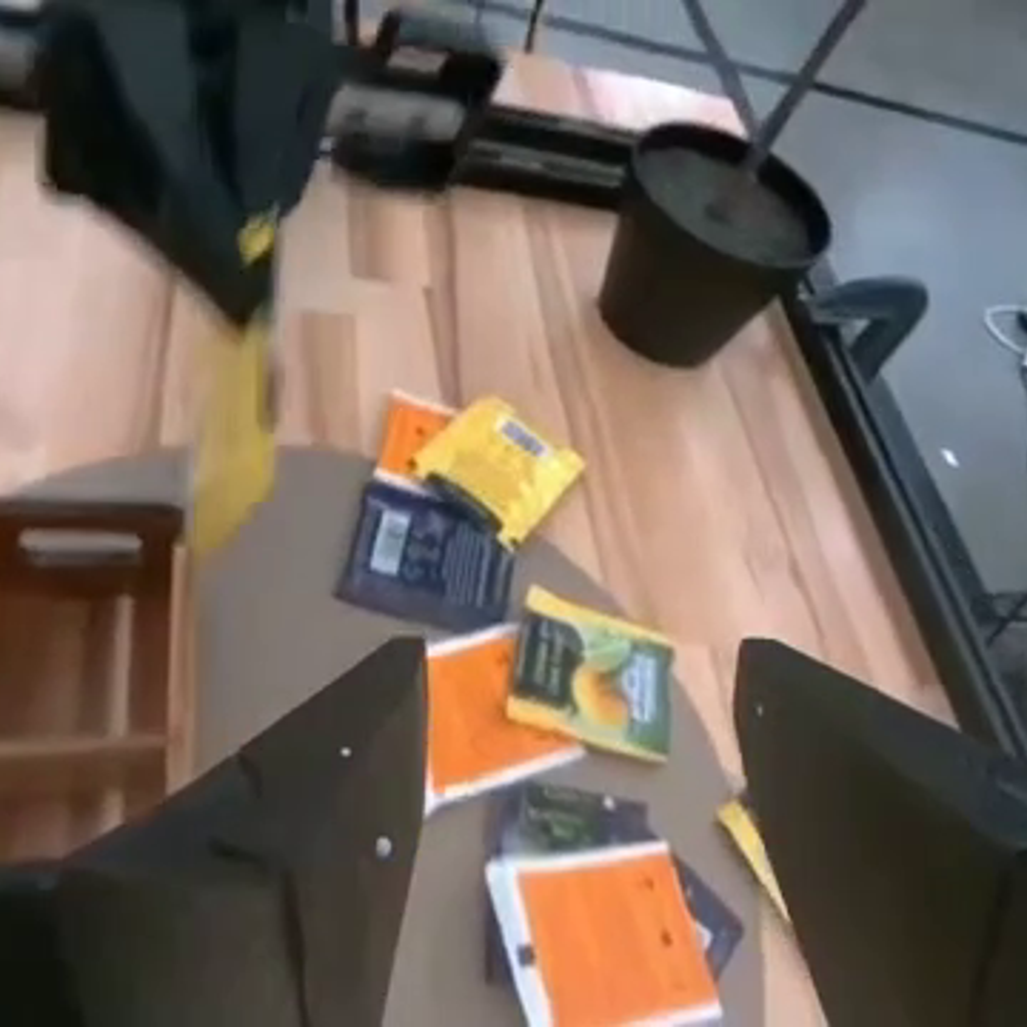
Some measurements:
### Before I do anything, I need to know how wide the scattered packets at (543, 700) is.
Around 74 millimetres

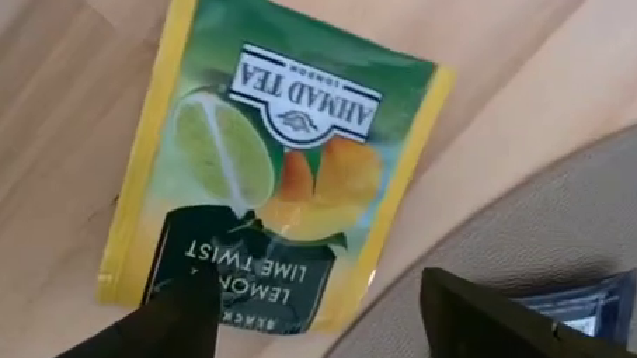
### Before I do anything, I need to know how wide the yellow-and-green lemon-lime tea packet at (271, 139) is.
Around 65 millimetres

